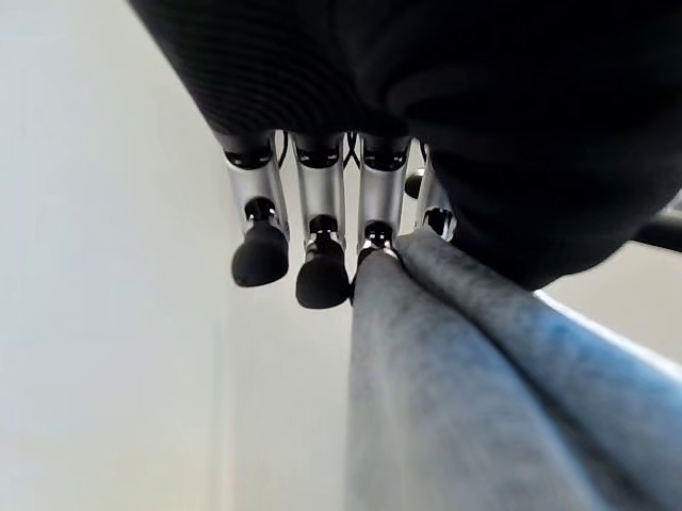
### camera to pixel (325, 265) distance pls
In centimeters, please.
The depth is 12.7 cm.

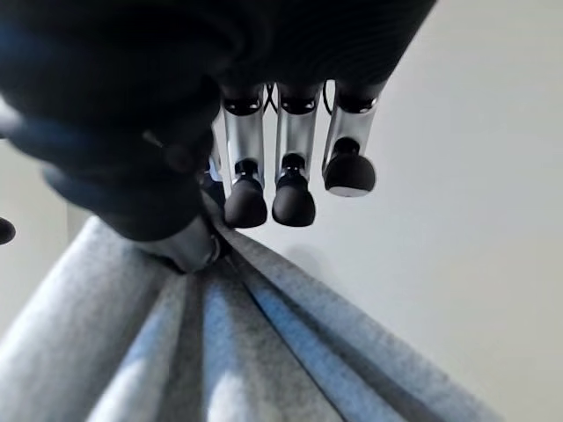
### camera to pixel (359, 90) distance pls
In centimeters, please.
The depth is 10.2 cm.

